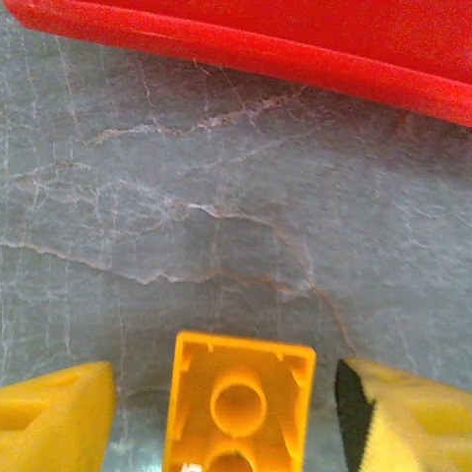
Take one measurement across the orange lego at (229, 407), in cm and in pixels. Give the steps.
True size ~ 3.1 cm
Opposite edges: (170, 400), (307, 417)
Apparent size = sqrt((307 - 170)**2 + (417 - 400)**2) = 138 px
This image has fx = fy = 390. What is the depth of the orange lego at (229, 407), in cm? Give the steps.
Depth = focal length * true size / apparent size = 390 * 3.1 / 138 = 8.8 cm
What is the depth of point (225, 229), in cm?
11.1
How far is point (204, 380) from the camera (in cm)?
9.1
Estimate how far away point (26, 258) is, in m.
0.113
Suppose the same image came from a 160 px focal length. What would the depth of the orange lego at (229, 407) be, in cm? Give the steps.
Depth = focal length * true size / apparent size = 160 * 3.1 / 138 = 3.6 cm
